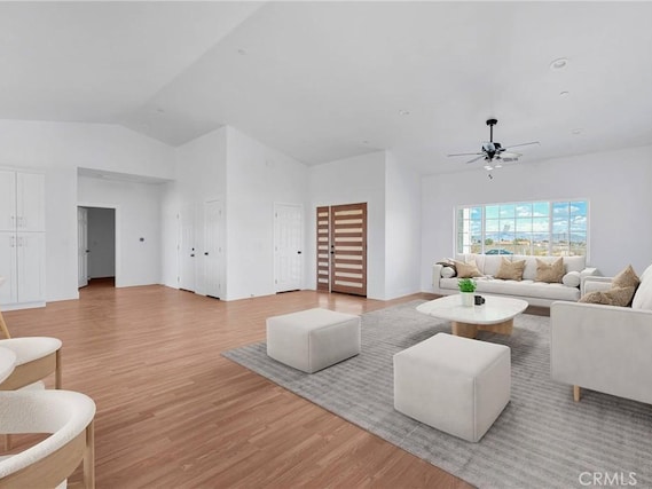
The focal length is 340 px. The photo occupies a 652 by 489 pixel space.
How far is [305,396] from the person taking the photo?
8.40 ft

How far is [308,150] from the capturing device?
716cm

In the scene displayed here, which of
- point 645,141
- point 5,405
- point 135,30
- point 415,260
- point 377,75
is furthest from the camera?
point 415,260

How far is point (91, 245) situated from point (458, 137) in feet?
33.7

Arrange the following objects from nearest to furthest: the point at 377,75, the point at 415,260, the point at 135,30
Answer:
1. the point at 135,30
2. the point at 377,75
3. the point at 415,260

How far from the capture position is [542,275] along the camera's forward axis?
5701 mm

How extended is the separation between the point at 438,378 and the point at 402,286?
5.03 metres

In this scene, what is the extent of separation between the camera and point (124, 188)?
8470 mm

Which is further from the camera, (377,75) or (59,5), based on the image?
(377,75)

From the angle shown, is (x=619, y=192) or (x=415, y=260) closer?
(x=619, y=192)

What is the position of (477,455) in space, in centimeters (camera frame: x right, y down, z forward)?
(84, 117, 186)

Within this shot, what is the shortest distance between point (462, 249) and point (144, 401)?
6559 mm

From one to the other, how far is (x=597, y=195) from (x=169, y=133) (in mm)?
8317

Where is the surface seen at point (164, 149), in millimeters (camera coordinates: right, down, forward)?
(-3770, -2219, 7947)

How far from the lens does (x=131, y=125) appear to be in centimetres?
710

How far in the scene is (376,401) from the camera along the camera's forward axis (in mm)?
2466

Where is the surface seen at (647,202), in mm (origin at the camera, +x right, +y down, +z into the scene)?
(5148, -675, 5339)

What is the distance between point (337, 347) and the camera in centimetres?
320

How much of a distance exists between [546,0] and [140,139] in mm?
7554

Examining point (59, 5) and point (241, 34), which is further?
point (241, 34)

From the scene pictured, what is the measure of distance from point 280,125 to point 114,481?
563cm

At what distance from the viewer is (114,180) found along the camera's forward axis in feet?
26.9

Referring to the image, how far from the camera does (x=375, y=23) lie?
11.2 ft
